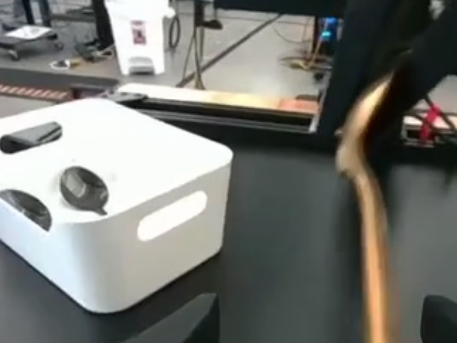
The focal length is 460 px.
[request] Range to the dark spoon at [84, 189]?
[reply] about 40.6 centimeters
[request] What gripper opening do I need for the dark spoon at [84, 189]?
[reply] about 4.2 centimeters
